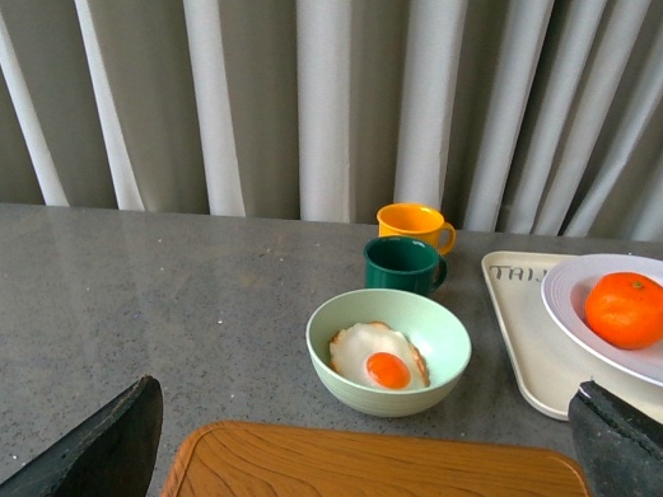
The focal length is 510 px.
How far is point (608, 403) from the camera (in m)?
0.088
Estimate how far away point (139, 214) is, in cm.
73.0
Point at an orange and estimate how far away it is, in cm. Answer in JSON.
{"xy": [629, 309], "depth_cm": 45.4}
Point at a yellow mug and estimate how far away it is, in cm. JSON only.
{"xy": [414, 220], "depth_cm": 61.4}
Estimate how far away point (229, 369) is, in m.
0.453
